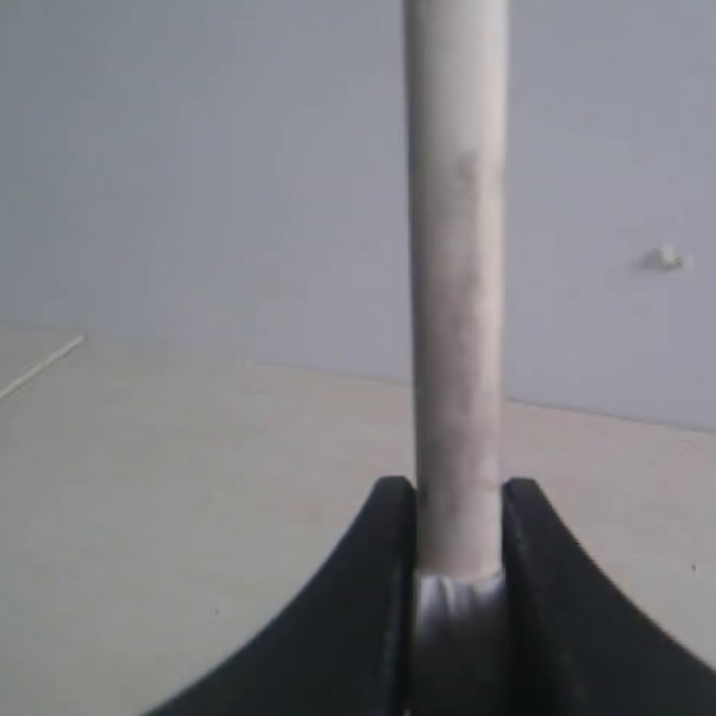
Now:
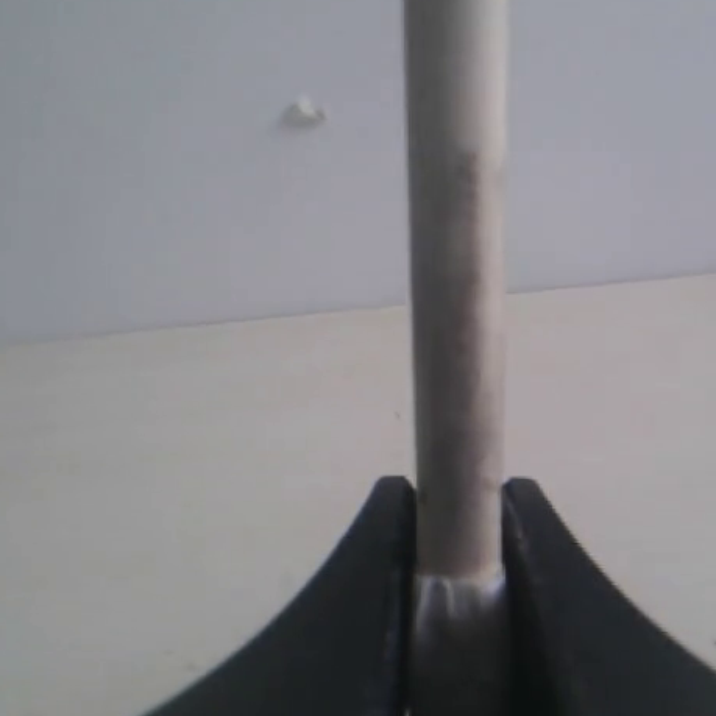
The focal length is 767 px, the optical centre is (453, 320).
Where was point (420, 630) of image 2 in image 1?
moved
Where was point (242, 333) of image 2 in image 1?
[564, 413]
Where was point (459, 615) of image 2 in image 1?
moved
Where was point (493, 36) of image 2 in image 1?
moved
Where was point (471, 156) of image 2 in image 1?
moved
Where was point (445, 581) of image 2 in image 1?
moved
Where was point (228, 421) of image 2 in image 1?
hidden
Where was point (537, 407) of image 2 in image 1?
out of view
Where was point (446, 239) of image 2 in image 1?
moved
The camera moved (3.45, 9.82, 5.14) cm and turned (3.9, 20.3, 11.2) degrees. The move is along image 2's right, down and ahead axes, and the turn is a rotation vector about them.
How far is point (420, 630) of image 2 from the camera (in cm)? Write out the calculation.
Same point in image 1: it moved, so can't triangulate
Depth by eye ≈ 9.0 cm
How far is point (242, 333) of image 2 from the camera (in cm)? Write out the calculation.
Same point in image 1: (564, 413)
Lens distortion: small
Without the rotation = (564, 413) rotated by (-3.9, -20.3, -11.2) degrees = (312, 471)
Shift in y = 471 - 333 = 138 px
Pixels from centre = 471 - 320 = 151 px
Depth = (focal length × move down - pixels from centre × move ahead) / shift = (767 × 9.82 - 151 × 5.14) / 138 = (7531.94 - 776.14) / 138 = 6755.8 / 138 = 49.0 cm
